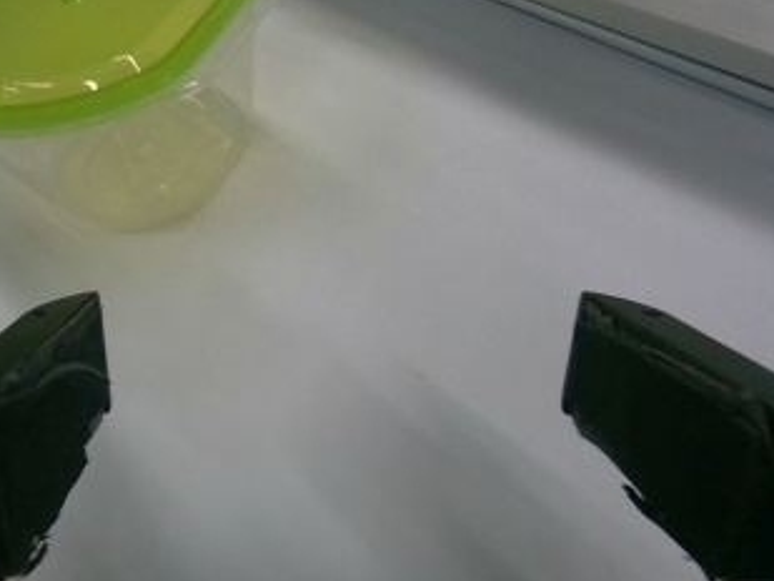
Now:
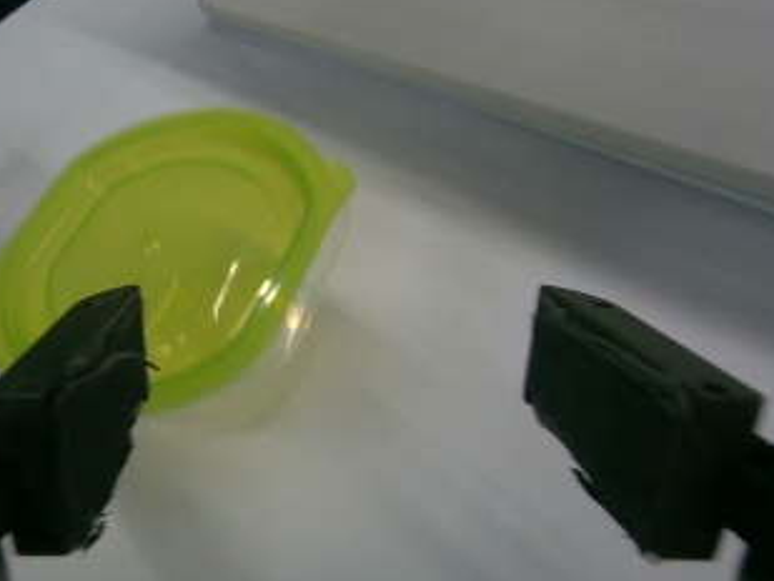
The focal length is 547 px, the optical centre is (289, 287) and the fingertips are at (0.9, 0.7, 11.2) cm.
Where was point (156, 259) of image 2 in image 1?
[77, 12]
